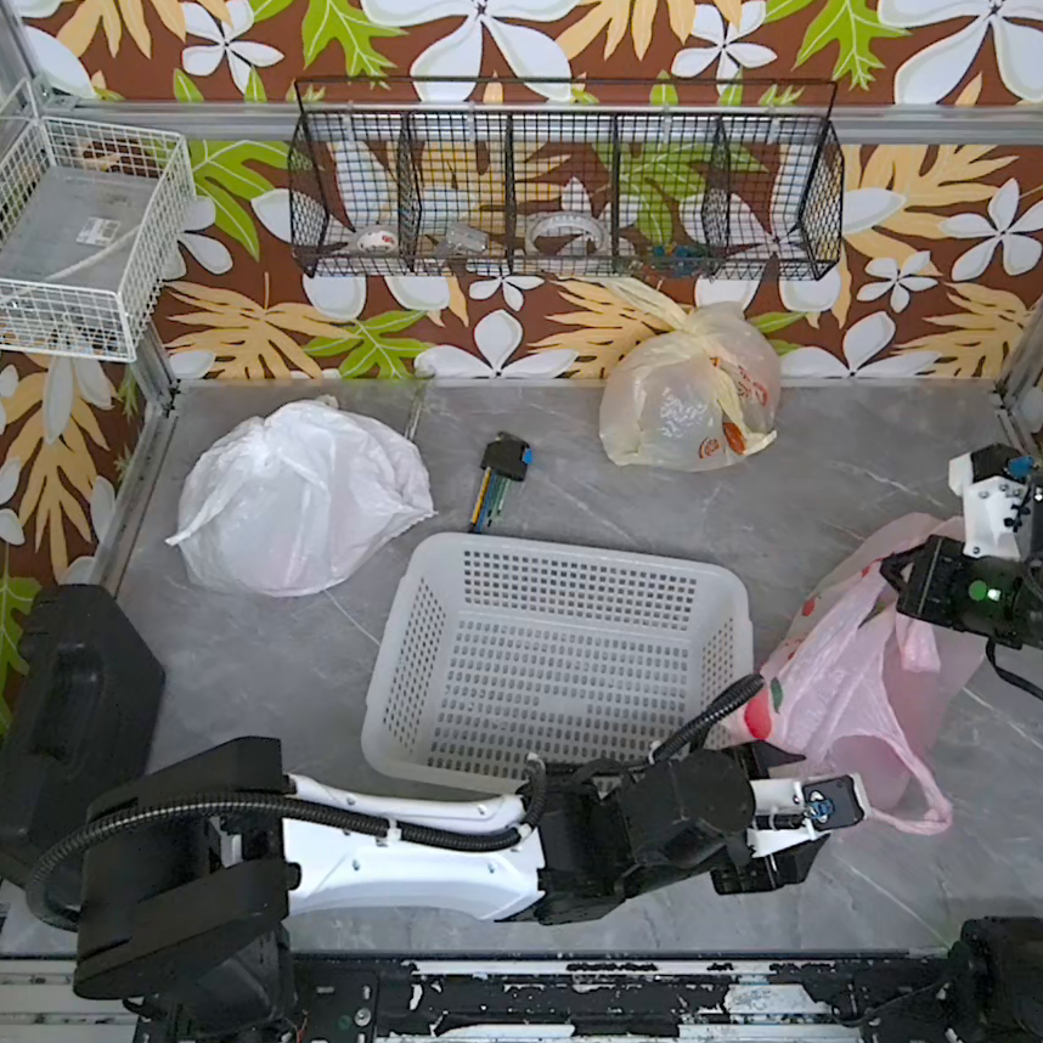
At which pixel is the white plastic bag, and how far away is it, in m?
(344, 490), 0.966 m
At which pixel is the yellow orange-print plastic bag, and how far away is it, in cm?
(699, 395), 106.8 cm
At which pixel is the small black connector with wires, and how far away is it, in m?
(505, 462), 1.124 m
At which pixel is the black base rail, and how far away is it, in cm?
(903, 1007), 74.8 cm
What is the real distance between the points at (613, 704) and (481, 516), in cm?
28.6
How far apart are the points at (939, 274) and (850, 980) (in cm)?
81.6
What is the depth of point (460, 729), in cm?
91.1
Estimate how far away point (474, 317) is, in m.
1.192
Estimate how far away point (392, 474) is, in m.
1.004
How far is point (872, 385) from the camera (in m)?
1.255
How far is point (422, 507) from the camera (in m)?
0.995
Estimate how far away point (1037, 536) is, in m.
0.601
